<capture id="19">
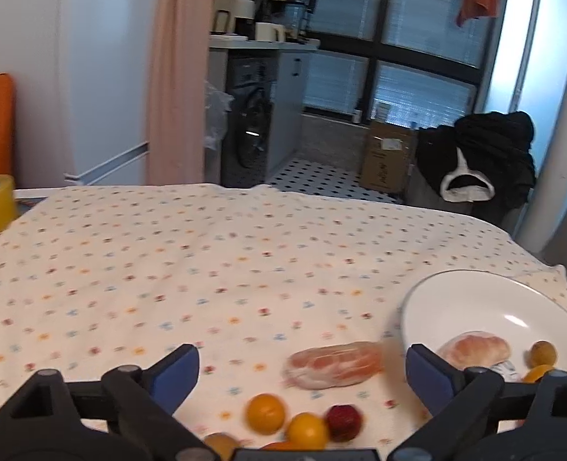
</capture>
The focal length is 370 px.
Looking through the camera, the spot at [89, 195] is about 451 millimeters away.
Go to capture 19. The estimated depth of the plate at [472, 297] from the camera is 305 millimeters.
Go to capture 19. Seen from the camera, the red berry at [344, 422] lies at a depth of 196 millimeters.
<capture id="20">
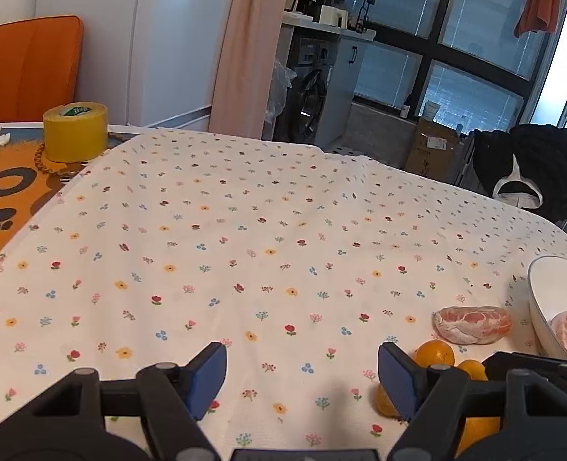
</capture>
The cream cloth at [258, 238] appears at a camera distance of 296 millimeters.
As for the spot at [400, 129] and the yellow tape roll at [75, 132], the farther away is the spot at [400, 129].
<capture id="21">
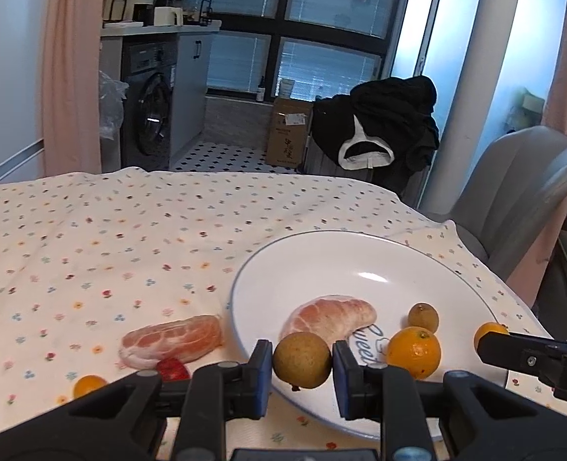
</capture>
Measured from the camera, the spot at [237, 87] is 2681 millimeters away.
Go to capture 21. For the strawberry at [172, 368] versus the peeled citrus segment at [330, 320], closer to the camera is the strawberry.
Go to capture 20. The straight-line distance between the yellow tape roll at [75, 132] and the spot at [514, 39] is 2811 millimeters.
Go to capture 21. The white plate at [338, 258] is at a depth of 320 millimeters.
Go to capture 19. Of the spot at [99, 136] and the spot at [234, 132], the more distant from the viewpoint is the spot at [234, 132].
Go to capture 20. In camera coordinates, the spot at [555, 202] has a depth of 982 millimeters.
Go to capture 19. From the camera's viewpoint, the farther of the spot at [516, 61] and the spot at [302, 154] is the spot at [302, 154].
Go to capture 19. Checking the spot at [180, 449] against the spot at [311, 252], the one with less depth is the spot at [180, 449].
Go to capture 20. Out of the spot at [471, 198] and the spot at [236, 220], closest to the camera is the spot at [236, 220].
